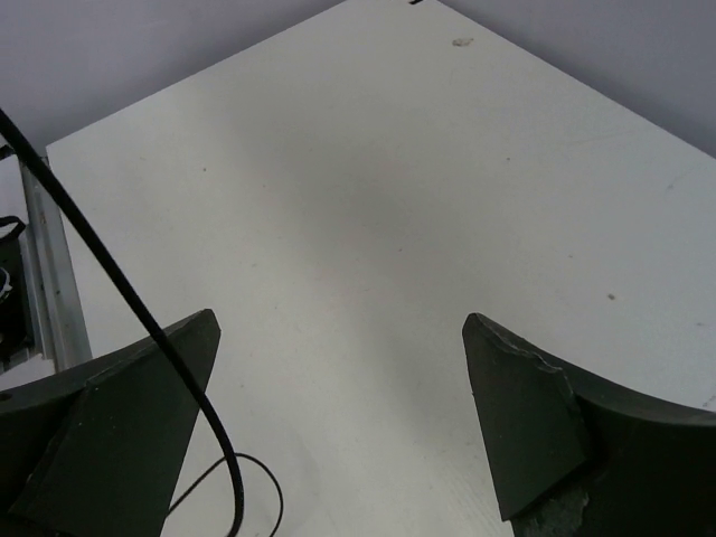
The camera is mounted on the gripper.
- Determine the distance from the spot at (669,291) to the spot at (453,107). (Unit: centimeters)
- They're about 35 centimeters apart.
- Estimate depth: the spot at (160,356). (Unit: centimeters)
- Approximately 11 centimeters.
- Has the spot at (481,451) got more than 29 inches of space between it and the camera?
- No.
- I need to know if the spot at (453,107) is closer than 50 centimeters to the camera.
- No.
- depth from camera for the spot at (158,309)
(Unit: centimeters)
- 50 centimeters, roughly.
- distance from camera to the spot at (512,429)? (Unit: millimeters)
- It's 105 millimeters away.
